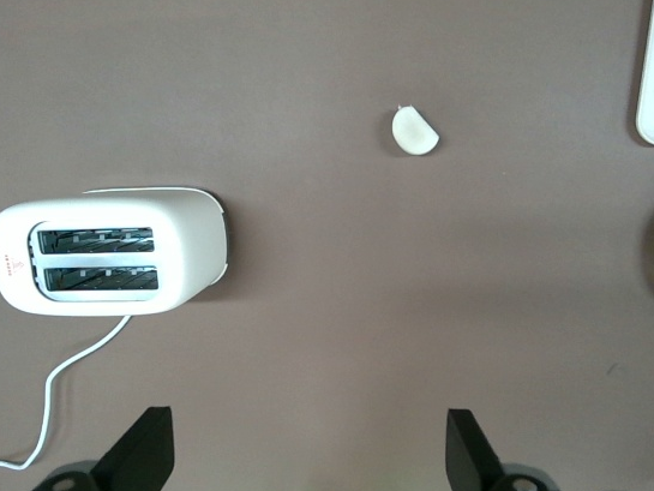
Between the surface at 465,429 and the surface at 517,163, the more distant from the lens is the surface at 517,163.
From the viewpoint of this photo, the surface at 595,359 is 63.3 cm away.
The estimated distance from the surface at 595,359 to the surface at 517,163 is 29.7 cm.
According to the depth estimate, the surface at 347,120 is 60.9 cm from the camera.
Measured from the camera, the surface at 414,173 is 61.3 cm away.
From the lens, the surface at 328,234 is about 63.6 cm away.
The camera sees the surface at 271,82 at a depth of 60.9 cm.
